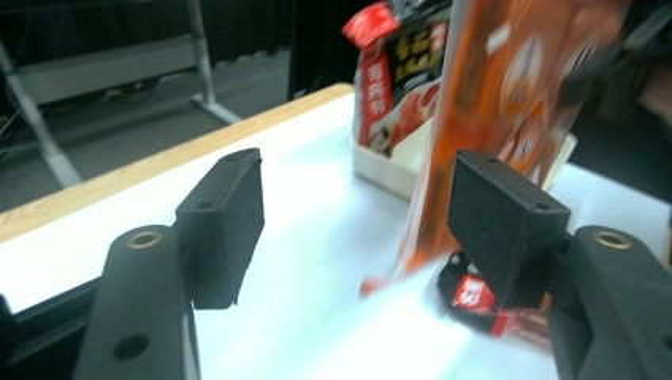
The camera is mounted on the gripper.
greater camera distance (the point at (496, 233), the point at (584, 288))	point at (496, 233)
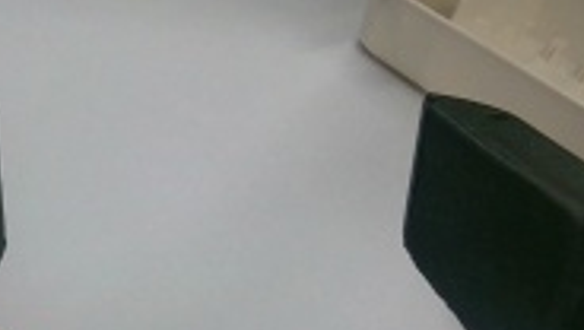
greater camera distance (the point at (277, 17), the point at (153, 77))	point at (277, 17)
